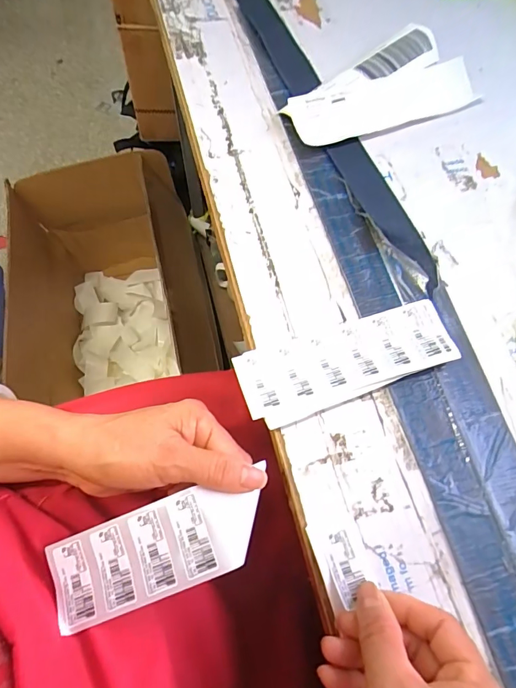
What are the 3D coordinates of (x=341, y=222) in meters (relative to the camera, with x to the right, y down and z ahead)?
(0.076, -0.109, 0.385)

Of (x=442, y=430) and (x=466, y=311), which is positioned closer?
(x=442, y=430)

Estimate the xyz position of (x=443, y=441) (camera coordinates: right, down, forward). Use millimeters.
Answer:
(134, 71, 304)

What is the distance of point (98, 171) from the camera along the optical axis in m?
0.871

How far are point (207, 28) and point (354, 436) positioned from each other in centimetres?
49.9

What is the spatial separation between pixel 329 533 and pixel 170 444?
0.122 metres

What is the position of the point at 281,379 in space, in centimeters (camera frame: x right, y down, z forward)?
(1.8, 2.6, 30.8)

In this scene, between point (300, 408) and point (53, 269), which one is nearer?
point (300, 408)

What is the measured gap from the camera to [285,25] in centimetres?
51.8

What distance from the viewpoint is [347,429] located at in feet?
1.007

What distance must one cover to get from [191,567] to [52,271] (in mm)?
951

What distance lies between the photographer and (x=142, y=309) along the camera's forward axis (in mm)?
1127

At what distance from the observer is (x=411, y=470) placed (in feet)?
0.976

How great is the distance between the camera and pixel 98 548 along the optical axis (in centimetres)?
24.8

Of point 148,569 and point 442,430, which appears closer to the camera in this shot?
point 148,569

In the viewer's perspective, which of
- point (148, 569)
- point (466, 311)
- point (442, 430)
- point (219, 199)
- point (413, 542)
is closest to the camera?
point (148, 569)

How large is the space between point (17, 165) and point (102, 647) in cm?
152.8

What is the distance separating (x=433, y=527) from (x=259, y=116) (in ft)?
1.354

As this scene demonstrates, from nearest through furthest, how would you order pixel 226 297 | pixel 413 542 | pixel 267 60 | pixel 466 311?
pixel 413 542 < pixel 466 311 < pixel 267 60 < pixel 226 297

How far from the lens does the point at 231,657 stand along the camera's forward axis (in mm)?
326

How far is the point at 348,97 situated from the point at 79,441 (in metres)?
0.409

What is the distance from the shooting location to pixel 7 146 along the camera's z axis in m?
1.389

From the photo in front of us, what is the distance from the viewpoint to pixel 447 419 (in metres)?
0.311
